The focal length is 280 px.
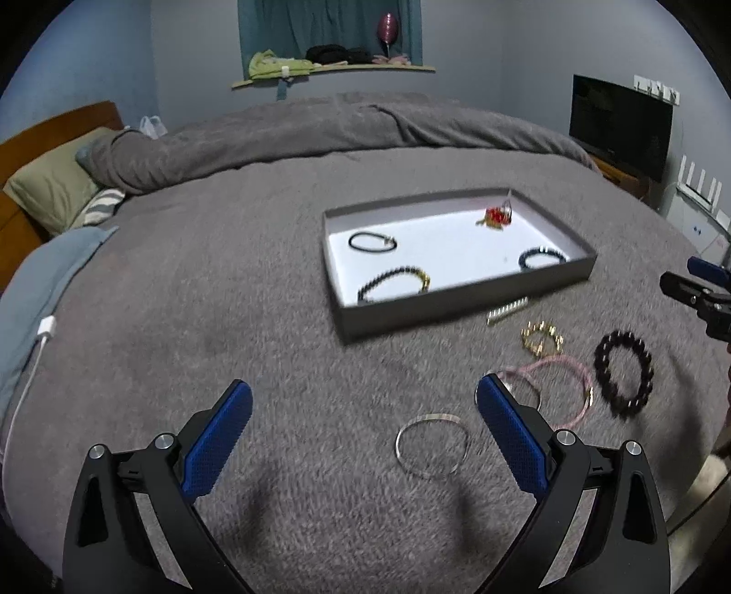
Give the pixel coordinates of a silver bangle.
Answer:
[431,446]

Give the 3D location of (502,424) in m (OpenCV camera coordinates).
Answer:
(0.048, 0.043, 0.085)

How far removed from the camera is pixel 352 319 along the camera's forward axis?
0.719 feet

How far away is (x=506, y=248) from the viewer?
0.312 meters

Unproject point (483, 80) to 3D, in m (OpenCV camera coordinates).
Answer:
(1.047, -1.977, 1.767)

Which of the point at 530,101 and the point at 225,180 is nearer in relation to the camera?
the point at 225,180

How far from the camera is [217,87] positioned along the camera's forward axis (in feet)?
4.846

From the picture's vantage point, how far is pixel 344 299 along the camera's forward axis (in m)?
0.269

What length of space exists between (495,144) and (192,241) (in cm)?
84.5

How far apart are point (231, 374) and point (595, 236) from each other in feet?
1.699

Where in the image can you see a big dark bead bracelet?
(623, 375)

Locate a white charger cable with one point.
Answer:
(47,327)

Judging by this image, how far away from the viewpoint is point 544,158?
661 mm

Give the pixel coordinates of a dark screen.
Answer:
[622,130]

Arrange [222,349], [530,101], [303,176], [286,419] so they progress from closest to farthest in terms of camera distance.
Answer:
1. [286,419]
2. [222,349]
3. [303,176]
4. [530,101]

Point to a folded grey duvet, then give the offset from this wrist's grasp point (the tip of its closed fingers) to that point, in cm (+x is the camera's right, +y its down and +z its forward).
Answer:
(319, 132), offset (-12.8, -50.4, 54.2)

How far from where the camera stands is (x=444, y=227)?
0.357 metres

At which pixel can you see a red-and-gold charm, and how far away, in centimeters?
(495, 215), 35.8 centimeters

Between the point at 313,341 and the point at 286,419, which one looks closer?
the point at 286,419

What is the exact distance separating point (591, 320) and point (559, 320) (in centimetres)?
4.2

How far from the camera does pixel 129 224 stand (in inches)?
20.12

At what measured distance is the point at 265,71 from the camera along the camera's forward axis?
147.9 cm

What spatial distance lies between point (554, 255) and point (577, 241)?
3.7 cm
